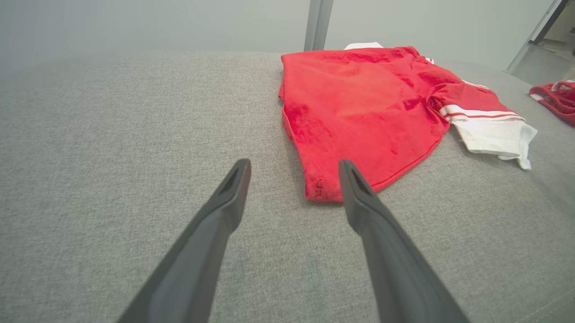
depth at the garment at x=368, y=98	27.5 cm
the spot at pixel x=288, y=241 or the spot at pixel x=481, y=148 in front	the spot at pixel x=288, y=241
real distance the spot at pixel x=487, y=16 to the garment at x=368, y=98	95.7 cm
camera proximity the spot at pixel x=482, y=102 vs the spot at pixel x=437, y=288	the spot at pixel x=437, y=288
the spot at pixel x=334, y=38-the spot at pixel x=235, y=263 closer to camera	the spot at pixel x=235, y=263
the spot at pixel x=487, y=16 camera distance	79.0 cm
